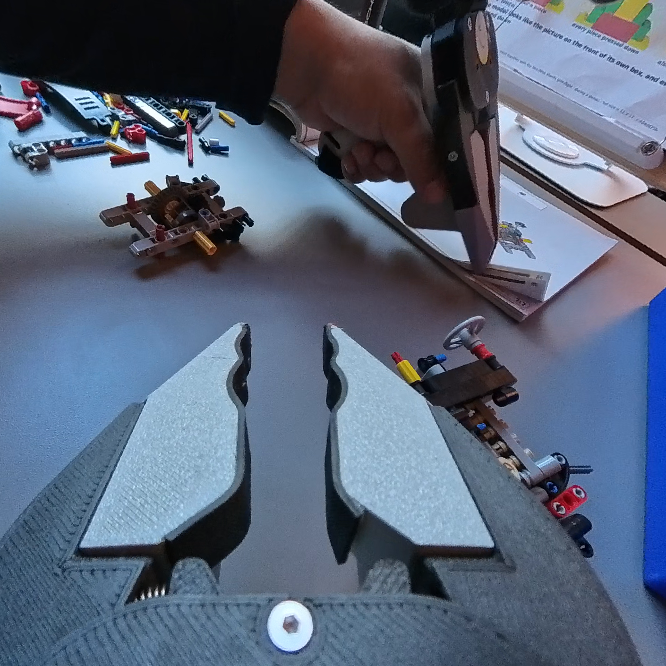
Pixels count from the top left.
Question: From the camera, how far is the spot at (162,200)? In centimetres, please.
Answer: Somewhere near 24.0 cm.

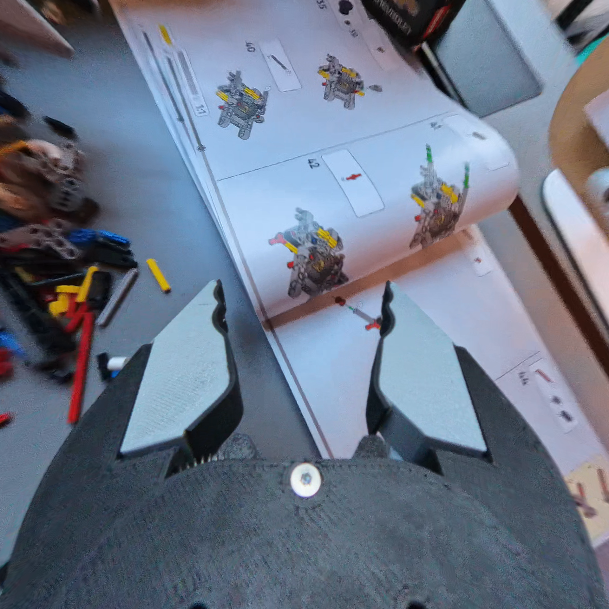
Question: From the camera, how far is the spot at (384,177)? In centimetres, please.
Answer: Somewhere near 16.6 cm.

